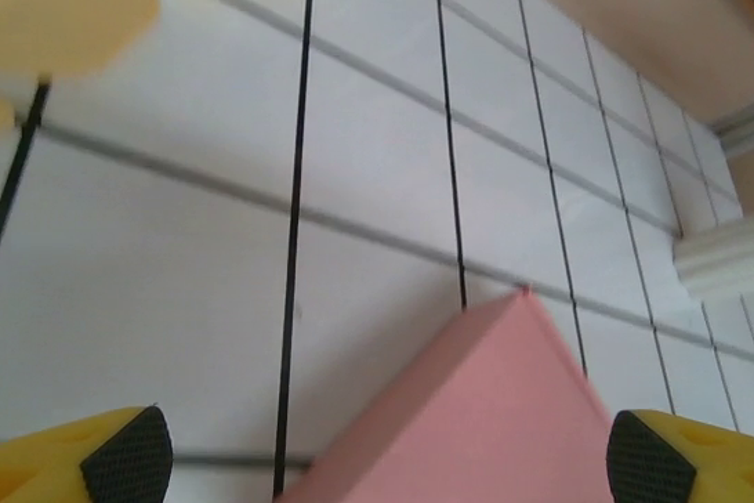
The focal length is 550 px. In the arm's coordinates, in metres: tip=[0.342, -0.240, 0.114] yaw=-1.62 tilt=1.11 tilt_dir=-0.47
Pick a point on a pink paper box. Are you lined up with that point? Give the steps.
Pink paper box: pixel (471, 463)
Where the gripper would land if lowered vertically: (165, 473)
Error right in the picture: about 0.091 m
Error up in the picture: about 0.006 m
Picture right, in the arm's axes = (cos(yaw), sin(yaw)) = (cos(-1.62), sin(-1.62)) = (-0.049, -0.999)
Picture up, in the arm's axes = (-sin(yaw), cos(yaw)) = (0.999, -0.049)
Move = error right * picture right + error up * picture up = 0.091 * (-0.049, -0.999) + 0.006 * (0.999, -0.049) = (0.002, -0.091) m
New position = tip + move = (0.342, -0.240) + (0.002, -0.091) = (0.344, -0.331) m
Length of the move = sqrt(0.002^2 + (-0.091)^2) = 0.091 m
Lined up (within 0.02 m)? 0.091 >= 0.02, so no
